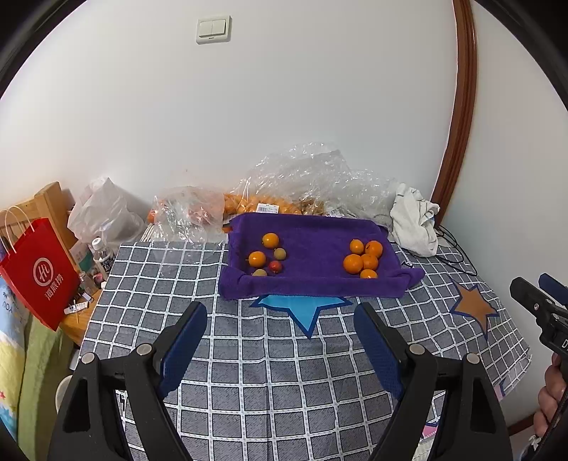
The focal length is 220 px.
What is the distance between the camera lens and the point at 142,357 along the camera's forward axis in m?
0.06

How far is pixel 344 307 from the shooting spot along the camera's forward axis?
0.36 metres

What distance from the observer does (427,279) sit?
1.375 ft

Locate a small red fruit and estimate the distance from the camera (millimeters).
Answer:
(275, 266), 403 millimeters

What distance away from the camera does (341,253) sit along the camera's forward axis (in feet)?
1.54

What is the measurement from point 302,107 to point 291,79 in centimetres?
8.5

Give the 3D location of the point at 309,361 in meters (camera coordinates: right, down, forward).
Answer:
(0.041, 0.164, 0.281)

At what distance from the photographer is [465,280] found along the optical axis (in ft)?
1.38

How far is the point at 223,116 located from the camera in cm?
49.1

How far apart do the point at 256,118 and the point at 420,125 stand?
0.52m

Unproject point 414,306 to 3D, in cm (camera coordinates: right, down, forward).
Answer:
(26.3, 11.8, 36.0)

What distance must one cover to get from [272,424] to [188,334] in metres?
0.22

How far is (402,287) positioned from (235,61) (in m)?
0.65

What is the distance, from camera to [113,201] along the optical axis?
1.501 ft

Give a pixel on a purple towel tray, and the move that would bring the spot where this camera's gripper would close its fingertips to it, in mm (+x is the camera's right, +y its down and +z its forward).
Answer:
(312,280), offset (55, 22, 231)

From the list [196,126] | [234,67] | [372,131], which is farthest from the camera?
[372,131]

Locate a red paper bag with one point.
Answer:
(39, 273)

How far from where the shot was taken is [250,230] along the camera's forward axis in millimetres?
481

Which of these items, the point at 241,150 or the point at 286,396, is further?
the point at 241,150
